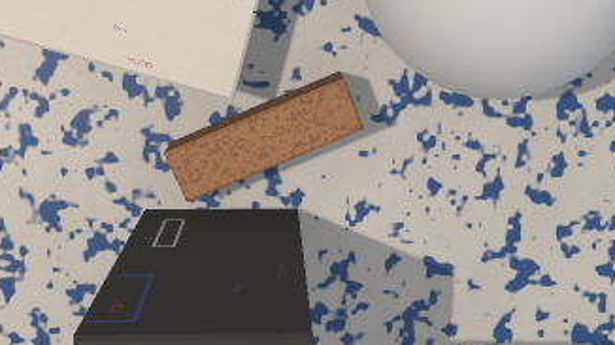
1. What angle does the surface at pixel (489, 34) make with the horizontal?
about 37°
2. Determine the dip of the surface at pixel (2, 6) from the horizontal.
about 0°
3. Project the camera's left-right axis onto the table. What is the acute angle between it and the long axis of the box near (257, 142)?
about 22°
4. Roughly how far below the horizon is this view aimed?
about 78°
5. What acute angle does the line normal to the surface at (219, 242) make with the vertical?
about 90°
